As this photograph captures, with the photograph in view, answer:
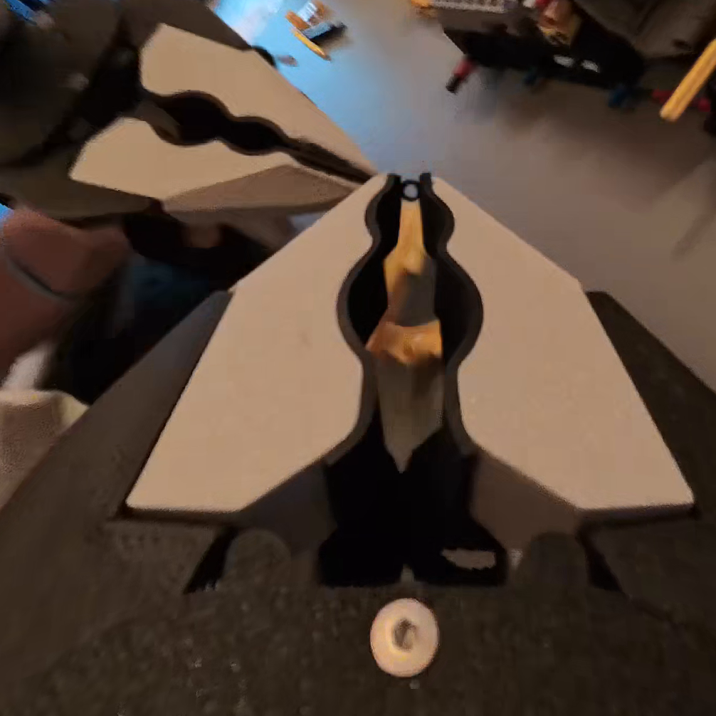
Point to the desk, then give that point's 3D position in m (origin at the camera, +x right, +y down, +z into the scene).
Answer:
(694, 410), at (0.044, 0.006, 0.074)

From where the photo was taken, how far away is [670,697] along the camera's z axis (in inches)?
1.97

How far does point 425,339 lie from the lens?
20.4 centimetres

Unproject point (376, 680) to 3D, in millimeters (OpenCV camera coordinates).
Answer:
(2, 25, 54)

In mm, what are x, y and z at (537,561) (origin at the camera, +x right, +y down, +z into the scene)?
(19, 20, 62)

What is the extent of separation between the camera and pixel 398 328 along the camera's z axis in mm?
220

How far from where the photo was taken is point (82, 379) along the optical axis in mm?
376

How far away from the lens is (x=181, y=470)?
0.244 ft

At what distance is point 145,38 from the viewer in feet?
0.62

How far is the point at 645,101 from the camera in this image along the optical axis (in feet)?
0.59

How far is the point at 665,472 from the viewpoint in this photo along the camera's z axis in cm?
6.8
